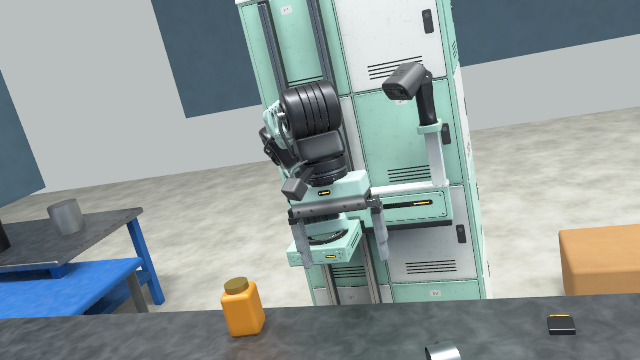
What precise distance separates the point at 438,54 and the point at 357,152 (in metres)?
0.35

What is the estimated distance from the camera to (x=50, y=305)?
100.34 inches

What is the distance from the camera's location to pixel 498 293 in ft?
9.40

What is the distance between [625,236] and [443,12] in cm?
175.0

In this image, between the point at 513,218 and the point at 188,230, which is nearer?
the point at 513,218

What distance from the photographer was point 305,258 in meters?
0.79

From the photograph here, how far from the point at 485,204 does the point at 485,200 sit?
0.09 meters

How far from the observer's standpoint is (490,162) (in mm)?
5056

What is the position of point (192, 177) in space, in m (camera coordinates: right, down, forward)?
(-1.810, -0.035, 7.334)

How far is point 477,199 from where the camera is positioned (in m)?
1.73

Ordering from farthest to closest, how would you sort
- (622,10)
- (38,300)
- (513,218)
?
(622,10)
(513,218)
(38,300)

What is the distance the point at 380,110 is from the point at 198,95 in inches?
538.63

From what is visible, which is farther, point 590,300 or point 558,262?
point 558,262

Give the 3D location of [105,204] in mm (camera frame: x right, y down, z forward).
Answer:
(-2880, 329, 6936)

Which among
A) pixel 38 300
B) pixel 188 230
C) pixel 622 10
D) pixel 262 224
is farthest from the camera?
pixel 622 10

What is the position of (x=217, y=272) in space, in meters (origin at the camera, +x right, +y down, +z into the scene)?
(-0.790, 0.713, 3.983)

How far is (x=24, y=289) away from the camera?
2840mm

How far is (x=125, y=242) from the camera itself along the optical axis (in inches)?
204.34

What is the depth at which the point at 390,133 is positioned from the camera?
4.761 ft

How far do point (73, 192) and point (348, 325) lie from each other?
25.980ft

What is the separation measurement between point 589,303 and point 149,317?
1.26 metres

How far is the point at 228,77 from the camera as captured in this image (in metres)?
14.03

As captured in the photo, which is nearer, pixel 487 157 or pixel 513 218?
pixel 513 218
